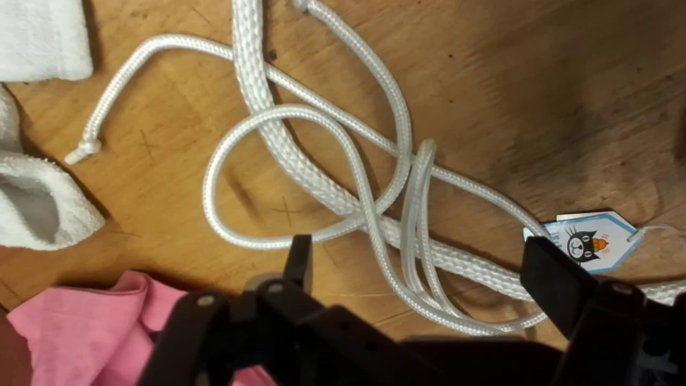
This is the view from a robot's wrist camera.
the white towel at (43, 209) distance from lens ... 227 millimetres
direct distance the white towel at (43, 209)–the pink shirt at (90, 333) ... 79 millimetres
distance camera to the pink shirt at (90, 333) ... 239 millimetres
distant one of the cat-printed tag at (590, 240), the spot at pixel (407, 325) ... The spot at pixel (407, 325)
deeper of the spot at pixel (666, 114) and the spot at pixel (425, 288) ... The spot at pixel (425, 288)
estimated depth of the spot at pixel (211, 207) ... 211 millimetres
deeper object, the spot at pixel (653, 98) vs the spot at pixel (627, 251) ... The spot at pixel (627, 251)
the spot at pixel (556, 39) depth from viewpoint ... 168 millimetres
